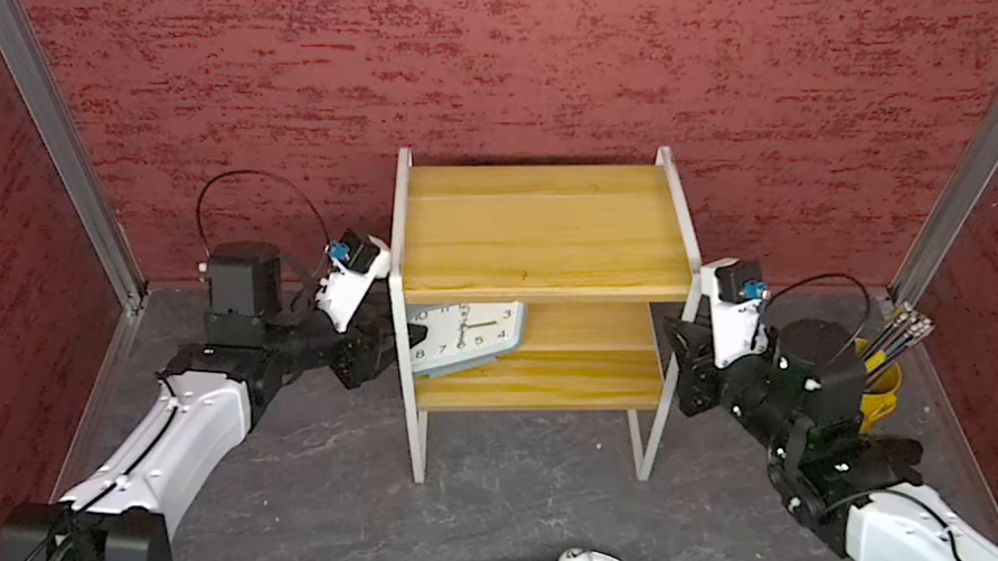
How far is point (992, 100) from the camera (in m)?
1.020
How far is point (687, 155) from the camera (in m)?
1.084
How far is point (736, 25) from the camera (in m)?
0.943
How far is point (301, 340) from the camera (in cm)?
76.5
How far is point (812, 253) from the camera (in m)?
1.218
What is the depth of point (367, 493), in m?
1.015
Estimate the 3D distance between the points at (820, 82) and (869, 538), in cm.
64.7
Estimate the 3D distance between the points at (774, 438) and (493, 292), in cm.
28.3
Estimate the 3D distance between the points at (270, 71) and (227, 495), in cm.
52.4
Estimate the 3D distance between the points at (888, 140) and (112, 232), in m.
1.080
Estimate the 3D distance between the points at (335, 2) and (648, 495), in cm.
69.3
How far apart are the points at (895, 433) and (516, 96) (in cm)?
65.6
